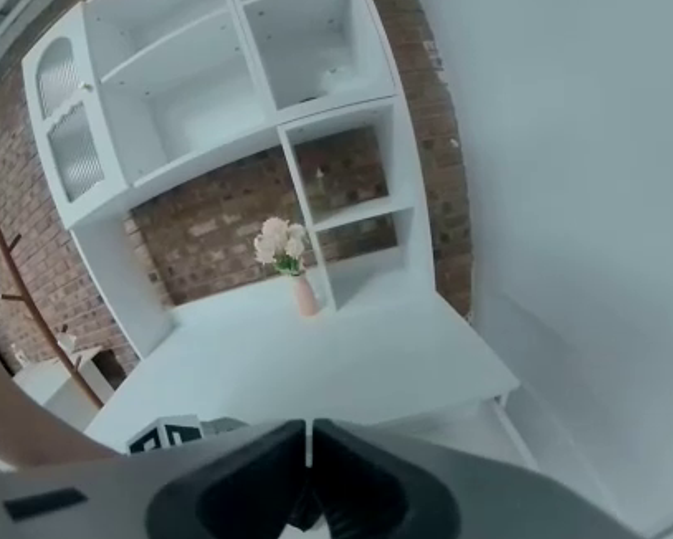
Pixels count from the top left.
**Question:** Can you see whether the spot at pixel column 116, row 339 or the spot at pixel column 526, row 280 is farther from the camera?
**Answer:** the spot at pixel column 116, row 339

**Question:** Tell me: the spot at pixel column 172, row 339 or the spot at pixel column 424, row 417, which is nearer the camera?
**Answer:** the spot at pixel column 424, row 417

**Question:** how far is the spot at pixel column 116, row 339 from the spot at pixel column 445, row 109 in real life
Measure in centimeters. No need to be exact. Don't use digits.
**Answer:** one hundred eighty-one centimetres

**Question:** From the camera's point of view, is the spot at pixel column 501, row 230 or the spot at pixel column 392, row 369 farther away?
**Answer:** the spot at pixel column 501, row 230

